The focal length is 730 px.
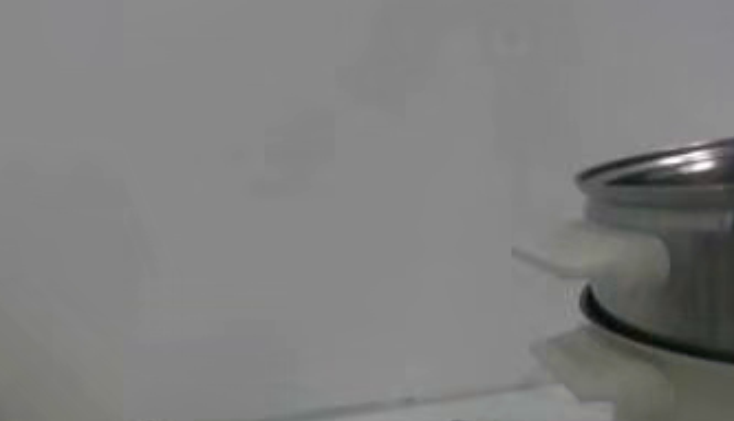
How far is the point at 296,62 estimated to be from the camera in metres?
0.666

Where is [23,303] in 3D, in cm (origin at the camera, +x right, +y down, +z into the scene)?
(-33.4, 8.9, 66.4)

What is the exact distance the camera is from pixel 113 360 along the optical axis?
677mm

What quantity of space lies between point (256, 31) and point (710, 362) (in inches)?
18.79

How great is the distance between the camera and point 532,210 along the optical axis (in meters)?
0.701

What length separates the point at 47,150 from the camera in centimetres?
65.2

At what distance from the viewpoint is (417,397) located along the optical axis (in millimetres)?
707

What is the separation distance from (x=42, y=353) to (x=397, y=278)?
1.163 ft

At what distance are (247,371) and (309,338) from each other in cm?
6.9

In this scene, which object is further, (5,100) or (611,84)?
(611,84)

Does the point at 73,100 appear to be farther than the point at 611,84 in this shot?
No

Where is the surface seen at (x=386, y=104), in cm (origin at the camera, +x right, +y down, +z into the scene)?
(1.6, -9.5, 67.8)

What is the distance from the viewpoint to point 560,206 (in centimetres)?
70.4

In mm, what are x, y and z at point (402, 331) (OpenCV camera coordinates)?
(32, 117, 701)

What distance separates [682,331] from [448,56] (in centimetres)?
40.2

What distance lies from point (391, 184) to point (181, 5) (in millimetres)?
250

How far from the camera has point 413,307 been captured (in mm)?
699

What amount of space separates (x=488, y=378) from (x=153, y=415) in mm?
331

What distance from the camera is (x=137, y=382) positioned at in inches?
26.82

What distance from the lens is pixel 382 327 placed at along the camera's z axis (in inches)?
27.50
